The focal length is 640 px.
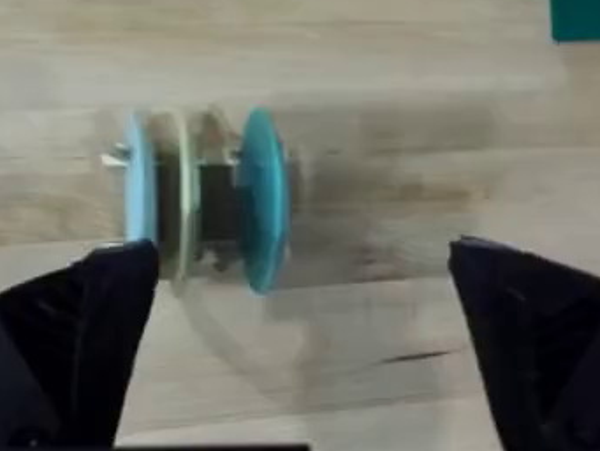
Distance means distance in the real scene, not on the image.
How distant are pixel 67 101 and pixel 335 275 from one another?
0.226m

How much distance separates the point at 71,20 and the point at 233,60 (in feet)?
0.378

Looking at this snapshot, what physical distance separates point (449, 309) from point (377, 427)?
10.3 cm

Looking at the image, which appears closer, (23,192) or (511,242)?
(23,192)

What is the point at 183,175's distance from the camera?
356 millimetres

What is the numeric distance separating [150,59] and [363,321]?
0.801 feet

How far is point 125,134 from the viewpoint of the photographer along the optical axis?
1.481ft

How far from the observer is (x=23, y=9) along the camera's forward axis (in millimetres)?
441

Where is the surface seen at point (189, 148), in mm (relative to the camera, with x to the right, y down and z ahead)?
(-62, -43, 362)

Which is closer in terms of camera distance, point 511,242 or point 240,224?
point 240,224

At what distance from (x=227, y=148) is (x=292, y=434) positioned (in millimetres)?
211

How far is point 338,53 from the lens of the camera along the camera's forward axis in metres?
0.472

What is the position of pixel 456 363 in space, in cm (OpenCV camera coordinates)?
(11.8, 10.4, 48.7)

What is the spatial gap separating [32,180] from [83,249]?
59mm

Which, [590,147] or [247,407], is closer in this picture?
[247,407]

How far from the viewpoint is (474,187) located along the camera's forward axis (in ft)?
1.598

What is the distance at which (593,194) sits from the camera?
0.500 meters

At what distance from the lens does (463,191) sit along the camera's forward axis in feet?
1.594

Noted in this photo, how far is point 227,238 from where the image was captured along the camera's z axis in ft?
1.500

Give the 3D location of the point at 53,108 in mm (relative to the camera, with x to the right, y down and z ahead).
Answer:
(-171, -82, 446)

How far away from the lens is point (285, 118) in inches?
18.40
